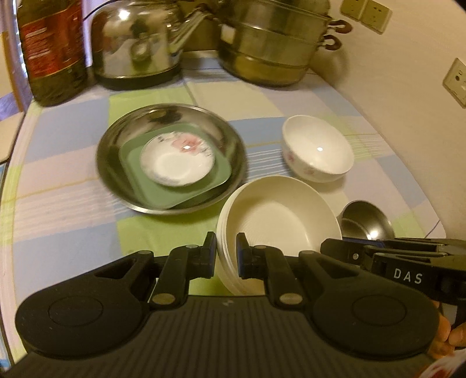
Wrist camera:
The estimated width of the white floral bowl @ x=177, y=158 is 10.6 centimetres.
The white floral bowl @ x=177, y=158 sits 31.7 centimetres from the camera.
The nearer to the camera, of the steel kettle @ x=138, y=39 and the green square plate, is the green square plate.
